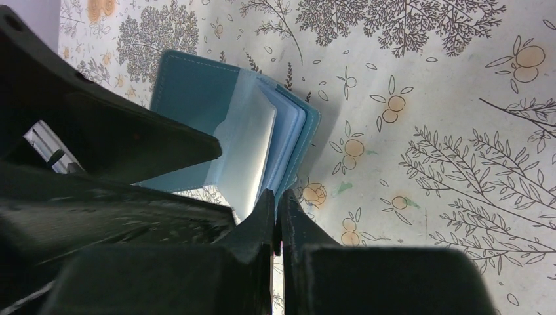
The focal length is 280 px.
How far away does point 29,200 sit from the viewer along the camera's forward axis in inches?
3.13

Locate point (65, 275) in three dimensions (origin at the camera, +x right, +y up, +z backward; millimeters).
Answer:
(-25, -13, -32)

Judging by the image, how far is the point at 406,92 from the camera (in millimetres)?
161

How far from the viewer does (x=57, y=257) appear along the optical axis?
99mm

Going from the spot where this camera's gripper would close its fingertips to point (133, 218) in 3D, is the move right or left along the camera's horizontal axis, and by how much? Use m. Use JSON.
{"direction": "left", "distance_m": 0.052}

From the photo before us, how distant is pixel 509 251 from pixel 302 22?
0.594 feet

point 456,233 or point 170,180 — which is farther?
point 170,180

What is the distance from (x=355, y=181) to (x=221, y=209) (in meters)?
0.099

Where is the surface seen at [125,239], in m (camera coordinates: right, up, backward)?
(-0.058, -0.030, -0.106)

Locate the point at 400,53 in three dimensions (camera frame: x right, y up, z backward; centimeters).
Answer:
(6.9, 6.1, -16.1)

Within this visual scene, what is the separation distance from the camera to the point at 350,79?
17.9 cm

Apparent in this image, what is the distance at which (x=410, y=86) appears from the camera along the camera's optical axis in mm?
160

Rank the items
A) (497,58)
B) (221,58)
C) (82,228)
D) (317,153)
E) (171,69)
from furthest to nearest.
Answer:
(221,58) → (317,153) → (171,69) → (497,58) → (82,228)

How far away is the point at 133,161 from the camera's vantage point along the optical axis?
6.37 inches

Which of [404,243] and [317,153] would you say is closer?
[404,243]

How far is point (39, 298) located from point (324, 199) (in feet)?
0.503

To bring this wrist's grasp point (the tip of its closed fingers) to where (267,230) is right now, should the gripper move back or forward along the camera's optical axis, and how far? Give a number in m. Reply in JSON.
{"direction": "back", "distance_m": 0.059}

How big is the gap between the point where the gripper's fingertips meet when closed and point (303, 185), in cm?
6.0

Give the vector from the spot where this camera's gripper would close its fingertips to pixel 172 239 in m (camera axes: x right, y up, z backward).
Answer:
(-0.043, -0.013, 0.036)

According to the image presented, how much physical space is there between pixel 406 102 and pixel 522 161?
0.062m

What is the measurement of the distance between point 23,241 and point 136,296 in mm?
92

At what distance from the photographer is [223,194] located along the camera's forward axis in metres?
0.225

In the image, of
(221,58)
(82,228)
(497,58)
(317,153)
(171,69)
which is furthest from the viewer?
(221,58)

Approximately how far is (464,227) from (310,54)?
141mm

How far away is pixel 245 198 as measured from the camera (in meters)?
0.198

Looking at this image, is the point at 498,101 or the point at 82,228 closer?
the point at 82,228

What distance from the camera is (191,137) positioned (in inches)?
6.41
